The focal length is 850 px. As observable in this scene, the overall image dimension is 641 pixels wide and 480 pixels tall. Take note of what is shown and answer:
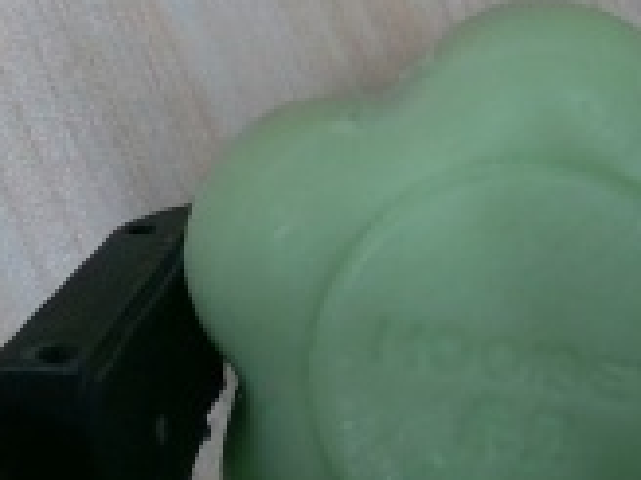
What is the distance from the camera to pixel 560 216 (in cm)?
6.0

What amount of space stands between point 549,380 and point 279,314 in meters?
0.021

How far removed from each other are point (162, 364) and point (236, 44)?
4.5 cm

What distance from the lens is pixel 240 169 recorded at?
70mm

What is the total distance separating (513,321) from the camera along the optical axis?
61mm

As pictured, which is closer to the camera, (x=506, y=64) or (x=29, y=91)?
(x=506, y=64)

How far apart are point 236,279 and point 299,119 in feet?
0.047

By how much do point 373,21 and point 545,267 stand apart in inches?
2.16

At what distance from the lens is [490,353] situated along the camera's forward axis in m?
0.062

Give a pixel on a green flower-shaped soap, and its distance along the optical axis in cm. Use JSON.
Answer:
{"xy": [517, 345], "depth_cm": 6.1}

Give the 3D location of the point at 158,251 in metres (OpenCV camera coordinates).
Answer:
(-0.015, 0.001, 0.084)

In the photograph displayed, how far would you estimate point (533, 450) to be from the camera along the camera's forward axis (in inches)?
2.47

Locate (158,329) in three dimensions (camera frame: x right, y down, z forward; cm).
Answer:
(-1.4, 0.8, 7.8)

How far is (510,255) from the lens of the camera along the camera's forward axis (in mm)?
61

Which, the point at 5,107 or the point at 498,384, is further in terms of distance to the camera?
the point at 5,107

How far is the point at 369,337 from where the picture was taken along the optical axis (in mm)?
63

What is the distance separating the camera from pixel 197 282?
0.237 feet
